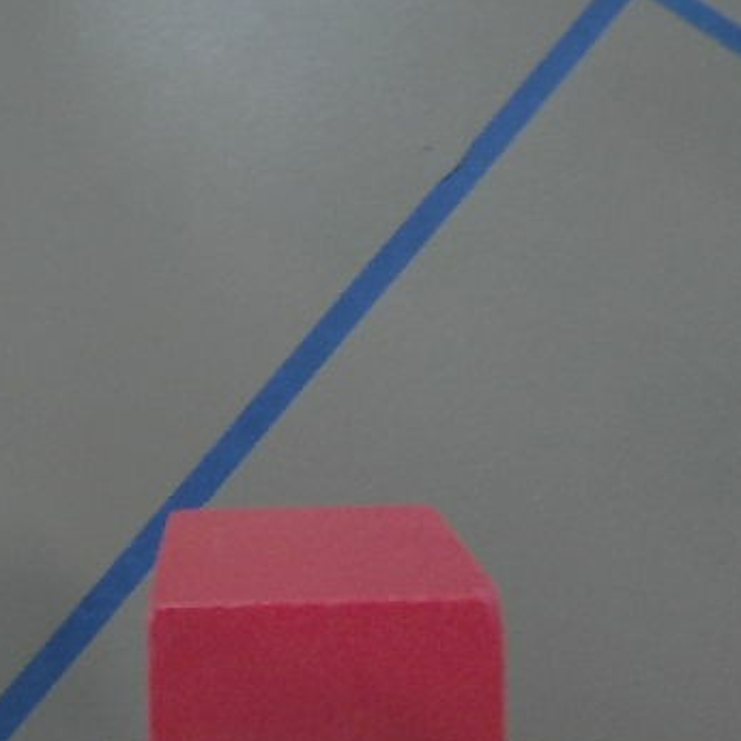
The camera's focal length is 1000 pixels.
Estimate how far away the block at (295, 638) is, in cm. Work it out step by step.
Real size ≈ 4.6 cm
Edges: (151, 638), (501, 638)
Apparent size = 501 - 151 = 350 px
Depth = focal length * real size / apparent size = 1000 * 4.6 / 350 = 13.1 cm
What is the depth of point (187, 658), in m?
0.132
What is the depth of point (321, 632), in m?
0.132
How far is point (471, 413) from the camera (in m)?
0.312
